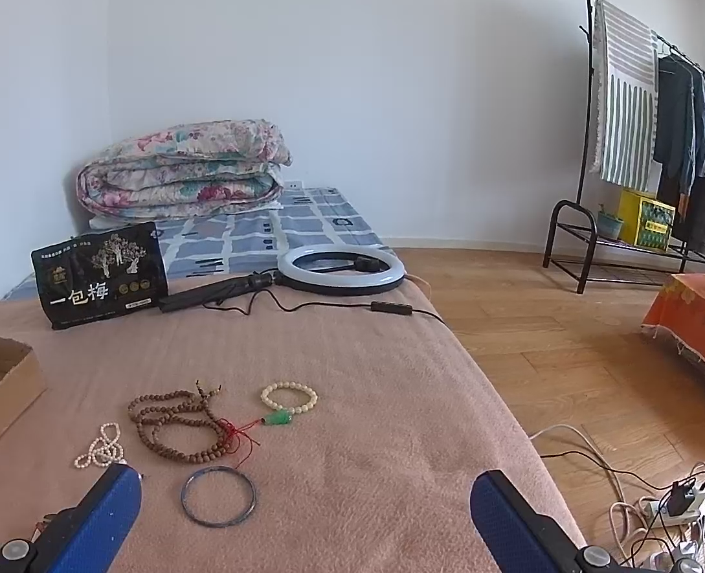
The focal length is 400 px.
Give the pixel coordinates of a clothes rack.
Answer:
[642,120]

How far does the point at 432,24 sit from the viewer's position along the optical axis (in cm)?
160.1

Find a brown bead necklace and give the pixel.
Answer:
(176, 426)

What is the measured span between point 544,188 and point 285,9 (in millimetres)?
1587

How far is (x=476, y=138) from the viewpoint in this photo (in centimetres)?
187.1

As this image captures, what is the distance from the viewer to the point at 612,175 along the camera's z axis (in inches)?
64.15

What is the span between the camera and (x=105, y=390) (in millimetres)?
433

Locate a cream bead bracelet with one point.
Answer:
[290, 397]

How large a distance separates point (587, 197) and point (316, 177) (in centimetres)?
139.9

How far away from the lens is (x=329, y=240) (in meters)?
1.07

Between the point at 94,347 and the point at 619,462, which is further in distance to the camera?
the point at 619,462

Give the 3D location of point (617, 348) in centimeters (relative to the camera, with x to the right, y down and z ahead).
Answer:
(101.5, 18.5, 125.8)

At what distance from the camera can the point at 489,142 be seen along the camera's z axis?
1.88m

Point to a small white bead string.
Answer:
[101,452]

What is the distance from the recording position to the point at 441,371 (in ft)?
1.69

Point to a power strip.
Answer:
(696, 509)

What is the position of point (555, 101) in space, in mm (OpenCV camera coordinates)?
(1130, -1051, 1826)

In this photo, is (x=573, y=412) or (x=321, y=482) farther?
(x=573, y=412)

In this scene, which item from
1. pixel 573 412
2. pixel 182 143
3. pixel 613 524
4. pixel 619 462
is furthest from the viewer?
pixel 182 143

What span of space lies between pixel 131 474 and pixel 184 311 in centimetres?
59.8

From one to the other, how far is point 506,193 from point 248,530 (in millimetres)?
2085

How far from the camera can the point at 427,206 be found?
77.98 inches

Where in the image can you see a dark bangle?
[218, 496]
